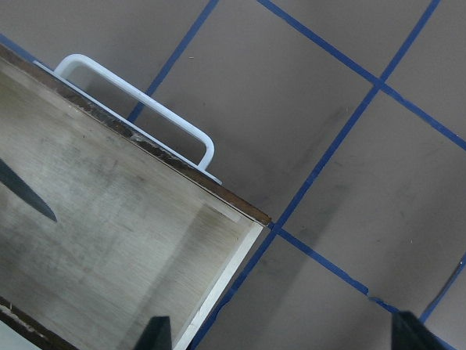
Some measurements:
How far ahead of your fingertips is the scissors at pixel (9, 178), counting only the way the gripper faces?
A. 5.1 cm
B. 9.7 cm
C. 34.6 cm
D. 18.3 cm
D.
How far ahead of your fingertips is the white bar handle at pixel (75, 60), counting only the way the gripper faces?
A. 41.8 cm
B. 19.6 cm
B.
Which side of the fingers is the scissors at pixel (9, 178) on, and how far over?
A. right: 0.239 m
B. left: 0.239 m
B.
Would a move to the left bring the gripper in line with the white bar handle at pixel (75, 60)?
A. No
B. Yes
B.
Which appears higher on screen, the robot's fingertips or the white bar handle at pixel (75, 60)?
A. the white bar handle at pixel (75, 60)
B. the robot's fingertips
A.
